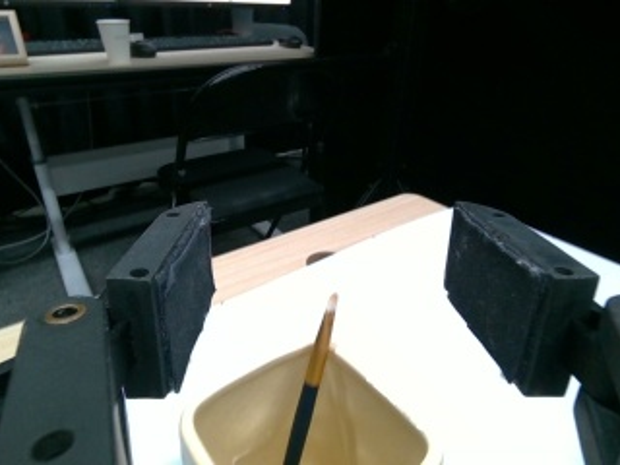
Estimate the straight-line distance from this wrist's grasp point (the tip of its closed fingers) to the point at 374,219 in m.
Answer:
0.497

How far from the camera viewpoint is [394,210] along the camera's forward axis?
0.635 metres

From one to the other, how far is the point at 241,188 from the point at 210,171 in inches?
5.57

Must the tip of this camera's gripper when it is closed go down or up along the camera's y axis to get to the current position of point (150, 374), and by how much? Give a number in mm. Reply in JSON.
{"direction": "down", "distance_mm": 19}

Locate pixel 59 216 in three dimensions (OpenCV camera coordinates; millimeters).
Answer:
(-905, -60, 1491)

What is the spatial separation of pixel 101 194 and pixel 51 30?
749 millimetres

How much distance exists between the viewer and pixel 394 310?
399 mm

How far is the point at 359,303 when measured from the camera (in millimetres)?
406

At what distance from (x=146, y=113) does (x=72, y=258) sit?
0.731 metres

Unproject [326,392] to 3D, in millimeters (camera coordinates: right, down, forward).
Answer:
(8, 80, 210)

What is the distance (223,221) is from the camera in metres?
1.080

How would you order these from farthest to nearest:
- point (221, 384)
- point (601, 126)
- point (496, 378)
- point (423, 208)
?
point (601, 126) > point (423, 208) > point (496, 378) > point (221, 384)

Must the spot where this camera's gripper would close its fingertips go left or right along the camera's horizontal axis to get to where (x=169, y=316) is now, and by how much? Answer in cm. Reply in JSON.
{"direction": "left", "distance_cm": 3.3}

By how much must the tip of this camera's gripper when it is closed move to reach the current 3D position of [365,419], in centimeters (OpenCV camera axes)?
(1.8, 7.8, 7.9)

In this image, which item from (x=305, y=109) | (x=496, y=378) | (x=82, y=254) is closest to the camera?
(x=496, y=378)

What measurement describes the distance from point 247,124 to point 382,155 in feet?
2.100

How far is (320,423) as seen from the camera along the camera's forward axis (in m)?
0.218

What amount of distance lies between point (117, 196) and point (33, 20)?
2.748 ft

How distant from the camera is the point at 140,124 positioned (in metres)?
1.870

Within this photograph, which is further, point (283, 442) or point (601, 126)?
point (601, 126)

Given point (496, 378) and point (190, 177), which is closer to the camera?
point (496, 378)

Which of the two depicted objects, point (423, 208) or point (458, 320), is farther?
point (423, 208)

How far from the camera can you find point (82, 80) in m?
0.893

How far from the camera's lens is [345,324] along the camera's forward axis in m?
0.379

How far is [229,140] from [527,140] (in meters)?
1.093

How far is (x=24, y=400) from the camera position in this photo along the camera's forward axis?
0.052 metres

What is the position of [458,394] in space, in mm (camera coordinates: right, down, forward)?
(112, 123, 319)
